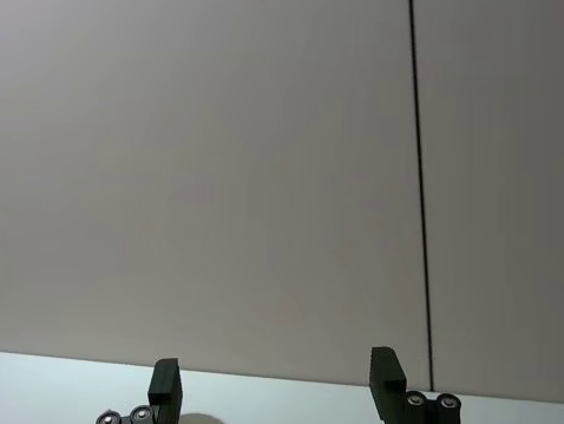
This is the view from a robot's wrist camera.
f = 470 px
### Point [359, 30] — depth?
0.448 meters from the camera.

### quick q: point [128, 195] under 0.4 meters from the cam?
No.

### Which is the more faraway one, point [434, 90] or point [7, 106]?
Point [7, 106], by depth.

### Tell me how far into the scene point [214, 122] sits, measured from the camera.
Its depth is about 0.527 meters.

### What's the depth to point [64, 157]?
About 0.594 meters from the camera.

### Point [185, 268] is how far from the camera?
Looks like 0.603 meters.

